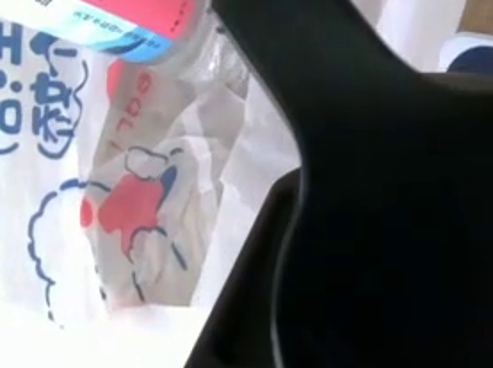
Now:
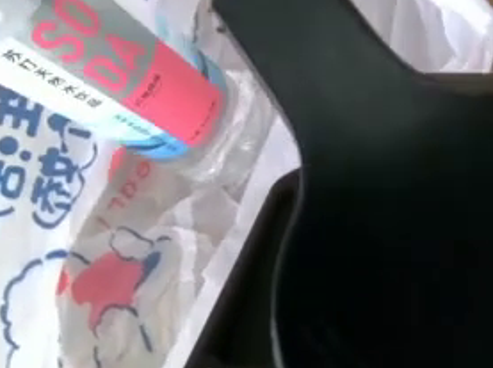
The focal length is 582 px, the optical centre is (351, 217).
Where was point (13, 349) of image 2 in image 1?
[49, 284]
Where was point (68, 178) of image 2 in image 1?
[65, 103]
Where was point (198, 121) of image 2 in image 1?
[175, 9]
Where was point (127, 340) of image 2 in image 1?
[161, 261]
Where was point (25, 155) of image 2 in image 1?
[16, 86]
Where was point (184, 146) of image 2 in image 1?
[166, 41]
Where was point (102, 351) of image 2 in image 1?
[140, 275]
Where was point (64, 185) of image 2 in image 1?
[63, 111]
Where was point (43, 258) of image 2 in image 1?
[58, 190]
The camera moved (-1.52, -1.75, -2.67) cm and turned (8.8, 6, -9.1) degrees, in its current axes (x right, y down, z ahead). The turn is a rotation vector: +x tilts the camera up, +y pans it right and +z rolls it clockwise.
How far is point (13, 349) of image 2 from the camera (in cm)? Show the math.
In image 1: (49, 284)
Lens distortion: small
Corrected for the turn = (49, 284) rotated by (-8.8, -6, 9.1) degrees = (-57, 325)
Disparity in x = -57 − 13 = -70 px
Pixels from centre = -57 − 351 = -408 px
Depth = (focal length × move right − pixels from centre × move ahead) / disparity = (582 × (-1.52) − (-408) × (-2.67)) / (-70) = (-884.64 − 1089.36) / (-70) = -1974 / (-70) = 28.2 cm
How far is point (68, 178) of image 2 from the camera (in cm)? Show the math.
In image 1: (65, 103)
Lens distortion: small
Corrected for the turn = (65, 103) rotated by (-8.8, -6, 9.1) degrees = (9, 140)
Disparity in x = 9 − 68 = -59 px
Pixels from centre = 9 − 351 = -342 px
Depth = (focal length × move right − pixels from centre × move ahead) / disparity = (582 × (-1.52) − (-342) × (-2.67)) / (-59) = (-884.64 − 913.14) / (-59) = -1797.78 / (-59) = 30.5 cm
